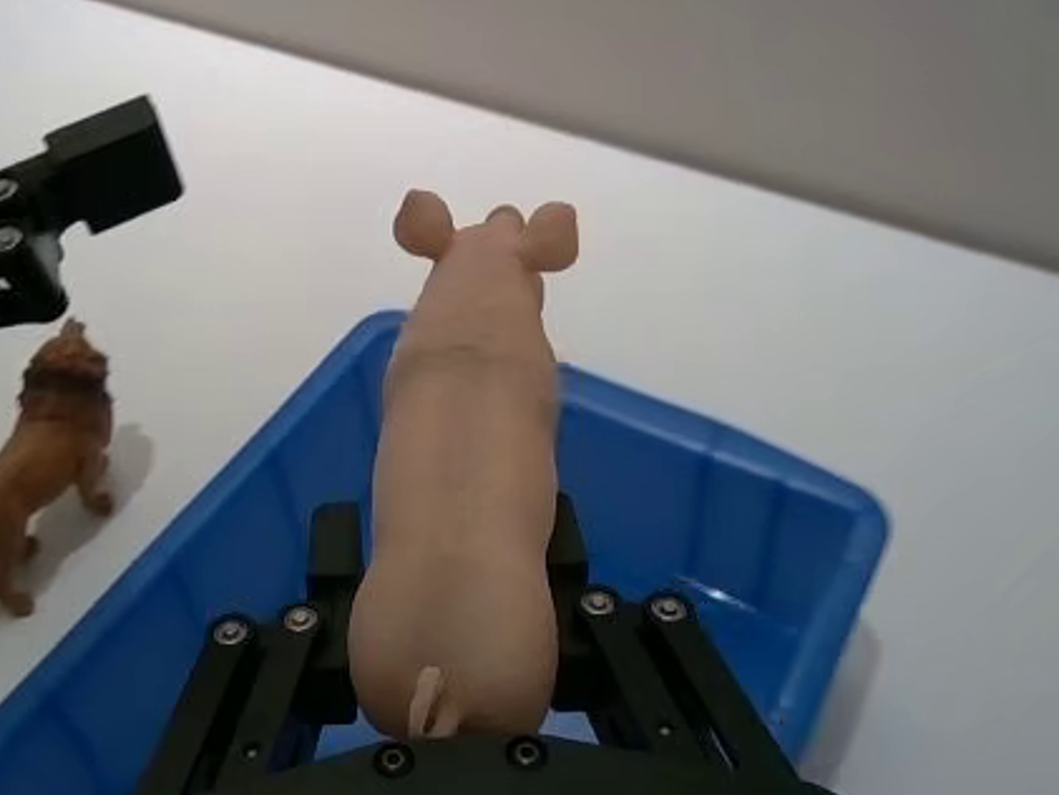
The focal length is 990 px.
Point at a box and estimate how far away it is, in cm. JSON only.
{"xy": [723, 509], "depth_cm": 30.4}
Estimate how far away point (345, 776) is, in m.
0.11
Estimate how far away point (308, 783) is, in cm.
11.3
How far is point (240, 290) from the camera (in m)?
0.48
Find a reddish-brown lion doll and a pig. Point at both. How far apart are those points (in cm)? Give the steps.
Reddish-brown lion doll: pixel (38, 459), depth ~ 35.2 cm
Pig: pixel (469, 431), depth ~ 15.3 cm
Gap across the image ~ 14.7 cm
Depth gap = 35.2 - 15.3 = 19.9 cm
Total distance = sqrt(gap across the image**2 + depth gap**2) = sqrt(14.7**2 + 19.9**2) = 24.7 cm
